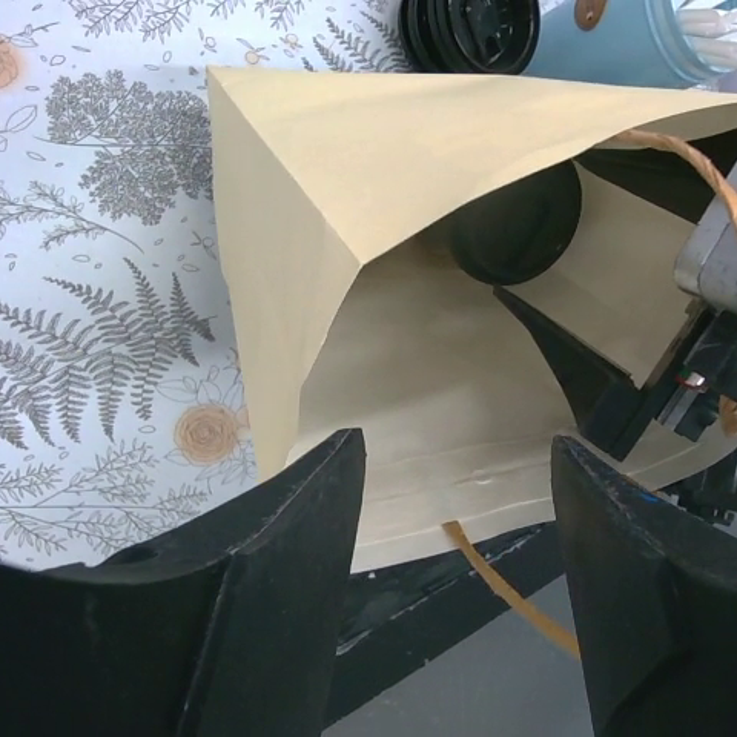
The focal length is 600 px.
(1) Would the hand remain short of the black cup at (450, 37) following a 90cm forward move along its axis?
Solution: no
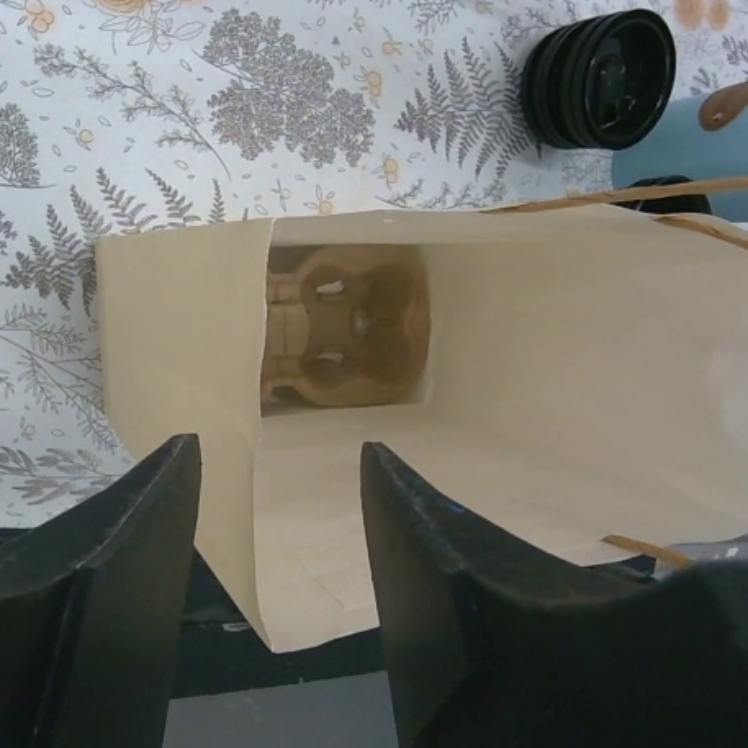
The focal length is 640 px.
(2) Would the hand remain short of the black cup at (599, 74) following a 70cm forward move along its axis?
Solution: no
